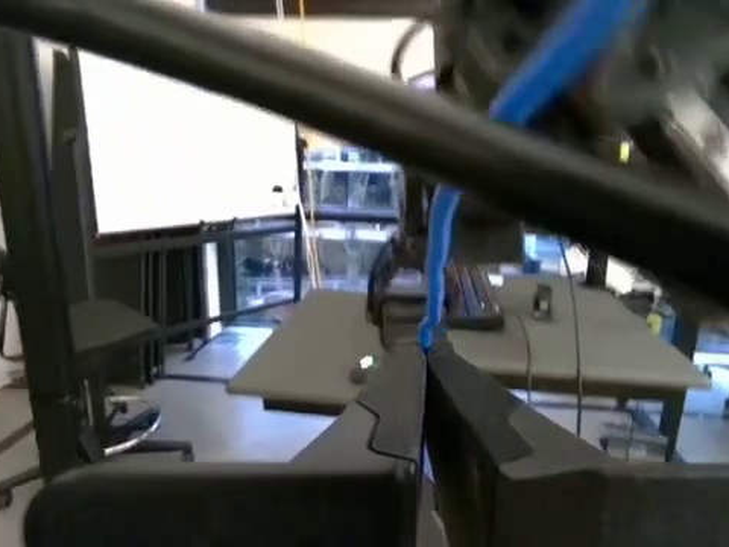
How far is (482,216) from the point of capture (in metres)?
0.237

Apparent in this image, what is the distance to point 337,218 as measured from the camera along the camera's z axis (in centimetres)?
326.4

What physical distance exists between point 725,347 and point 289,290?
2770 millimetres

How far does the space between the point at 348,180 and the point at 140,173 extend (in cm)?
127.7

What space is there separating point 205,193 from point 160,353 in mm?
927

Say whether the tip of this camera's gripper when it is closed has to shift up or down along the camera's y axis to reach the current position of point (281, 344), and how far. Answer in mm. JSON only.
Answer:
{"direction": "down", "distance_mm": 125}

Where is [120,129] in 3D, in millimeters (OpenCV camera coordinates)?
(-1124, -662, 2280)

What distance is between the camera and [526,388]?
0.756 meters

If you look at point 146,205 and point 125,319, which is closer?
point 125,319

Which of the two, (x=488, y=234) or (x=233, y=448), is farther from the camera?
(x=233, y=448)

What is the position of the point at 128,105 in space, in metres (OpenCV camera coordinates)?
(-1.089, -0.775, 2.280)

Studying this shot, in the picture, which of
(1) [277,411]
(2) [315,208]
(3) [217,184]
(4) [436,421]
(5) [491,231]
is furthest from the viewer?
(2) [315,208]

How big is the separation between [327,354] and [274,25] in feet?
8.722

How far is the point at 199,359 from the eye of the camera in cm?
300.3

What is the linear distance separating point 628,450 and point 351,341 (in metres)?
1.739

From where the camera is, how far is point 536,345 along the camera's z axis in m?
0.834

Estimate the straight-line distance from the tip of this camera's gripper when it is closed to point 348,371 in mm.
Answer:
803

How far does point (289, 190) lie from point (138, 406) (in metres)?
1.439

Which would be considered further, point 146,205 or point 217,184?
point 217,184

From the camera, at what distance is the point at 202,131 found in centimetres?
254.6

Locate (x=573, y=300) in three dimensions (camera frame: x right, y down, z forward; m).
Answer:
(0.461, 0.059, 1.068)

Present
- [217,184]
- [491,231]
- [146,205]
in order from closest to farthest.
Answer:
[491,231], [146,205], [217,184]

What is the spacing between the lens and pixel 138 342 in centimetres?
181.5

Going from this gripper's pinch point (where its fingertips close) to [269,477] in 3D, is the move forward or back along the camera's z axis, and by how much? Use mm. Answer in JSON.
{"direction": "back", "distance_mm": 74}

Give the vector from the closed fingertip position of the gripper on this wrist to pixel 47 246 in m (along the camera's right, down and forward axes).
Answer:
(-0.298, -0.043, 0.336)

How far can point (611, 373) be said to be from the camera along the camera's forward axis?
0.750 metres

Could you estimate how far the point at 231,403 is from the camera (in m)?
2.540
